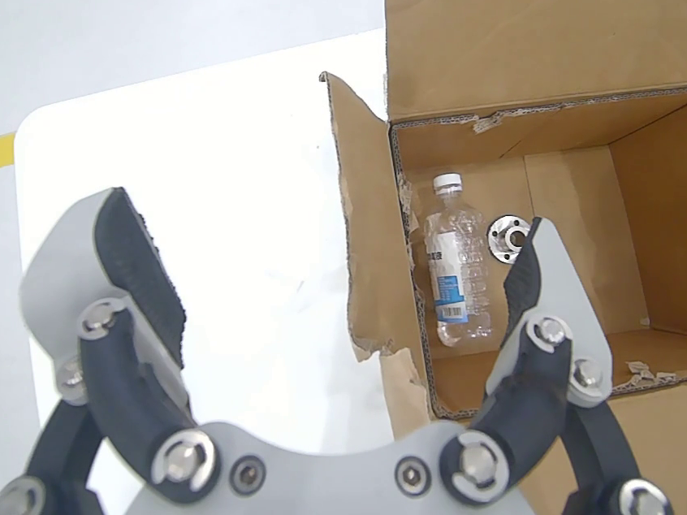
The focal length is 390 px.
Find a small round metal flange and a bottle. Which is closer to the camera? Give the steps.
Small round metal flange: at (509, 239), depth ≈ 45.7 cm
Bottle: at (457, 274), depth ≈ 40.8 cm
Depths: 40.8 < 45.7
Closer to the camera: bottle
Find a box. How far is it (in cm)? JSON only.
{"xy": [674, 209], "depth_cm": 38.5}
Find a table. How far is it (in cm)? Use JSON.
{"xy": [171, 150], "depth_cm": 49.1}
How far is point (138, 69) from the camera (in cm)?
118.5
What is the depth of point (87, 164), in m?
0.490
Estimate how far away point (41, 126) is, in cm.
50.2
